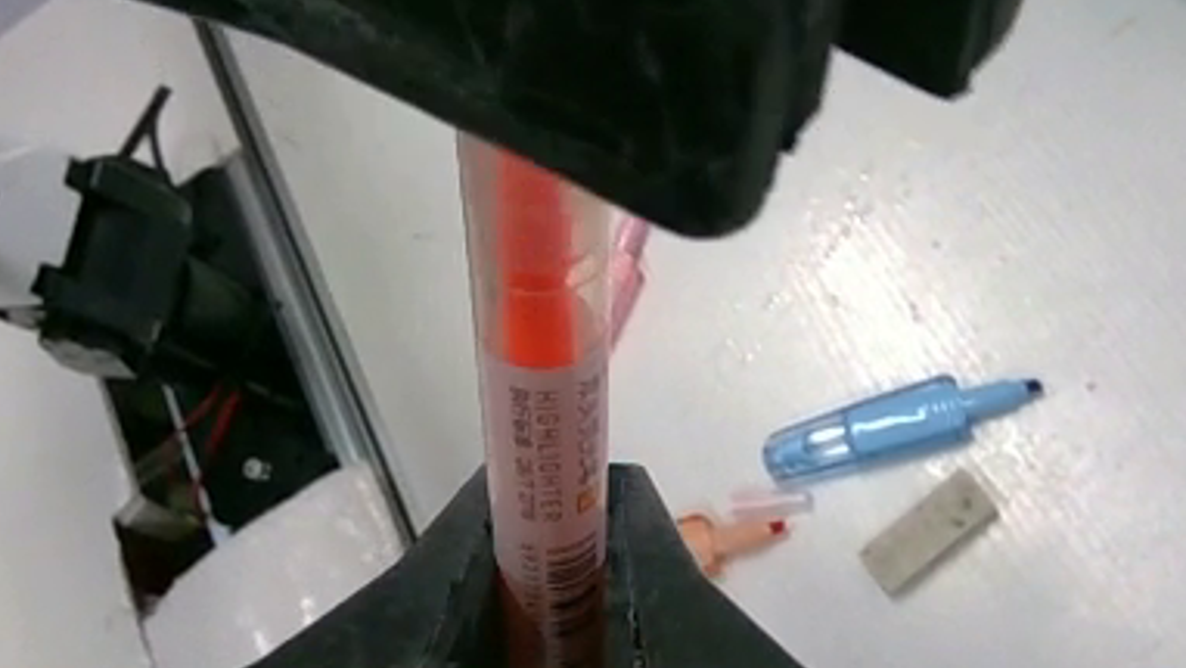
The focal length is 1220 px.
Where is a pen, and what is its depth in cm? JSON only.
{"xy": [926, 417], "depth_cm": 48.7}
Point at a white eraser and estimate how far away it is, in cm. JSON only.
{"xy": [960, 511], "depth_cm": 47.3}
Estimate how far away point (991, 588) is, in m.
0.469
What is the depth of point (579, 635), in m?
0.118
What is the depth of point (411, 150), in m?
0.639
